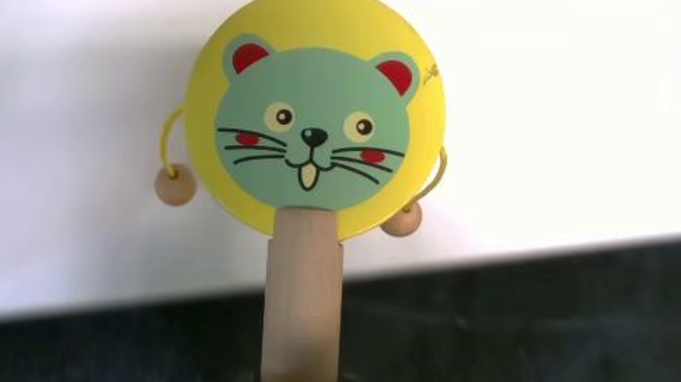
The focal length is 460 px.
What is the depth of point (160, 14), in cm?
16.7
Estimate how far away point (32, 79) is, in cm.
15.4
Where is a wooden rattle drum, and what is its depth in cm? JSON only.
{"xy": [314, 109], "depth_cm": 8.7}
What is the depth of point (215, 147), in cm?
9.0
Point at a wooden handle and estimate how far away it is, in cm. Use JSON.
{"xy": [304, 269], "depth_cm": 9.1}
